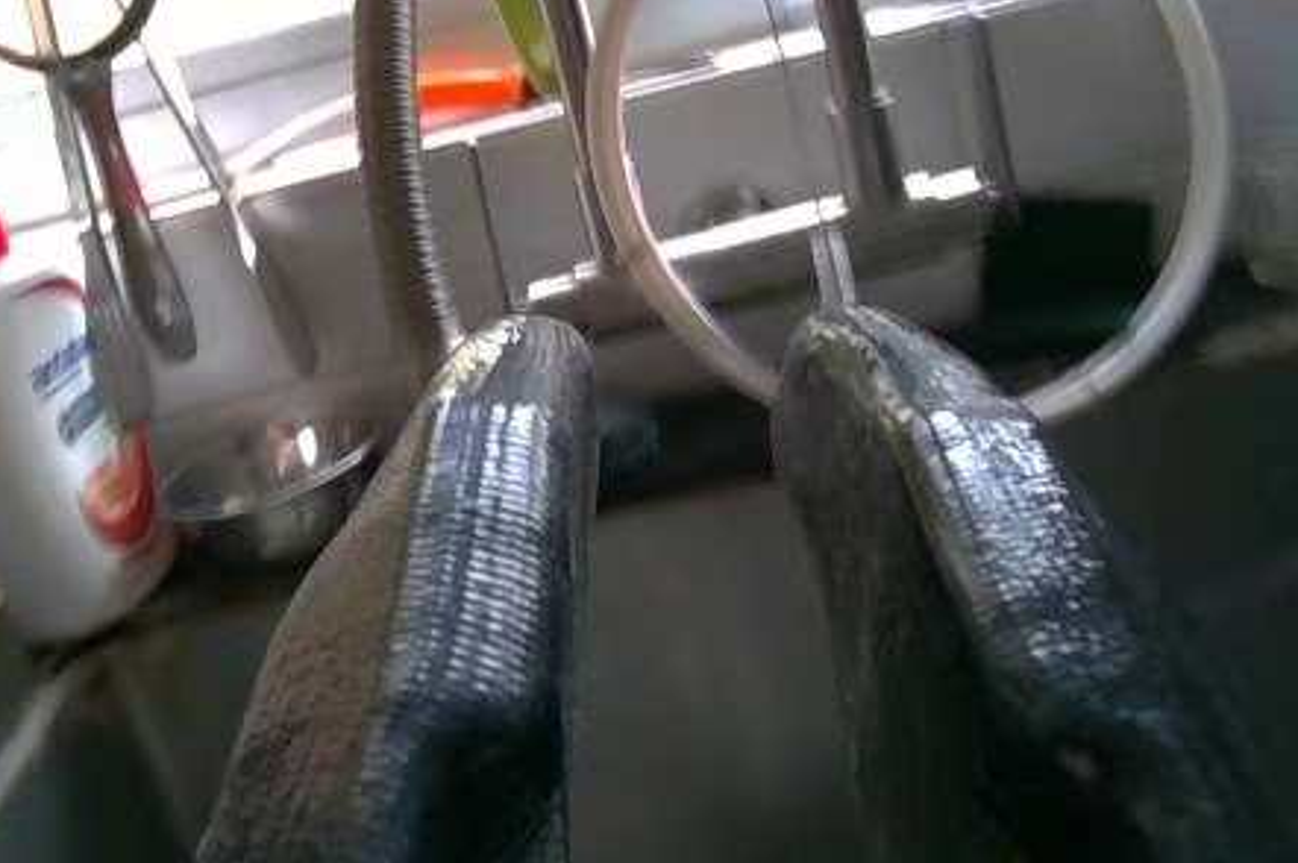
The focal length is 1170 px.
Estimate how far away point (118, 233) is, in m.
0.445
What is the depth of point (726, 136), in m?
0.471
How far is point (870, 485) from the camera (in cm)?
7.7
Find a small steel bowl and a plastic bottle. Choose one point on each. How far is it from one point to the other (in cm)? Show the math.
Small steel bowl: at (265, 491), depth ≈ 45.2 cm
Plastic bottle: at (51, 485), depth ≈ 41.2 cm
Difference across the image ≈ 6.5 cm
Depth difference = 45.2 − 41.2 = 4.0 cm
Distance = √(difference across the image² + depth difference²) = √(6.5² + 4.0²) = 7.6 cm
